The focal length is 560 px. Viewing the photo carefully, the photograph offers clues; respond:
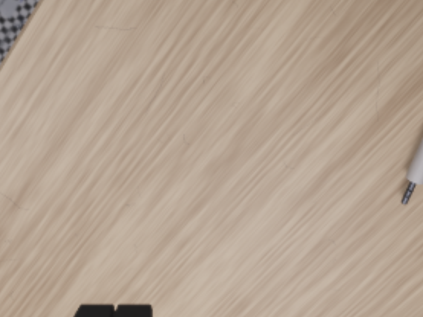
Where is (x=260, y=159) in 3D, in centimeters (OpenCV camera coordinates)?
(2.5, 0.0, 28.1)

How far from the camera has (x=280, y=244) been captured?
0.30m

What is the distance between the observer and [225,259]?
0.30m

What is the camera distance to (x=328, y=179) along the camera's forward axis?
0.924 feet

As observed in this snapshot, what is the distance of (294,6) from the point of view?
0.826 ft

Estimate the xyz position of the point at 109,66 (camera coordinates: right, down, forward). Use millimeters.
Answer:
(-47, -43, 269)

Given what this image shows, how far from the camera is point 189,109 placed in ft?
0.90

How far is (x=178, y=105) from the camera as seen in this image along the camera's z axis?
0.898 feet

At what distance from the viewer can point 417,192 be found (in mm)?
280

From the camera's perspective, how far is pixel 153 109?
0.903 ft

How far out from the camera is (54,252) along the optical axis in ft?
1.02

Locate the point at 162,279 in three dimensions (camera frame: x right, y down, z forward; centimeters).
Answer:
(-2.7, 6.8, 31.3)
